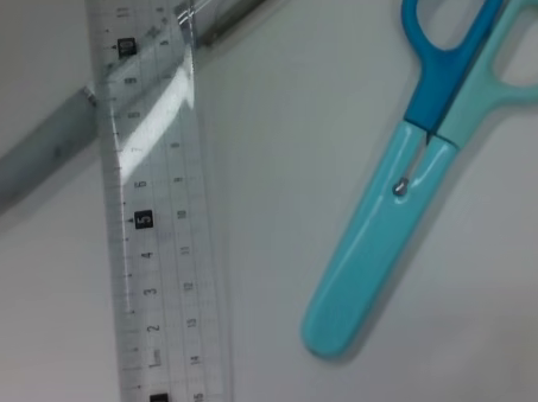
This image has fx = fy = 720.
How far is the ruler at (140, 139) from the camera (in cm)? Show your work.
Real span ≈ 2.8 cm
Endpoints: (101, 143), (199, 135)
Span in pixels = √((199 − 101)² + (143 − 135)²) = 98 px
Distance = focal length × real span ÷ span in pixels = 720 × 2.8 ÷ 98 = 20.6 cm
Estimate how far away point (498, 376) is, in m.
0.195
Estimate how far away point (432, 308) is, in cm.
19.9
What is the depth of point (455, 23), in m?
0.215
